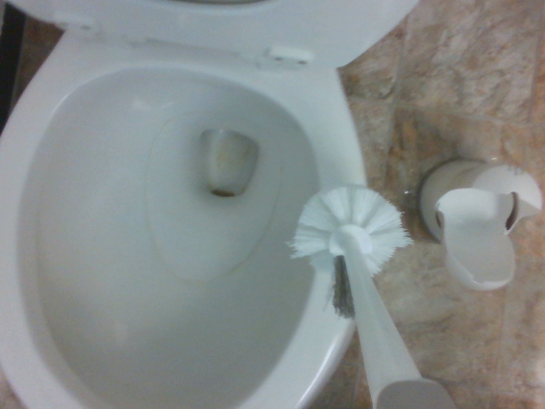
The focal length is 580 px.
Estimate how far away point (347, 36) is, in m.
0.416
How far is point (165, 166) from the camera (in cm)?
71.3
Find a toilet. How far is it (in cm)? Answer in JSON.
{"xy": [167, 144], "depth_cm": 70.5}
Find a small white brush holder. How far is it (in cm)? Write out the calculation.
Position in the image: (473, 200)
Edge pixels: (450, 271), (495, 164)
Size in the image = √((495 − 450)² + (271 − 164)²) = 116 px
True size ≈ 14.1 cm
Depth = focal length × true size / size in the image = 580 × 14.1 / 116 = 70.5 cm
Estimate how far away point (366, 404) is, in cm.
85.3
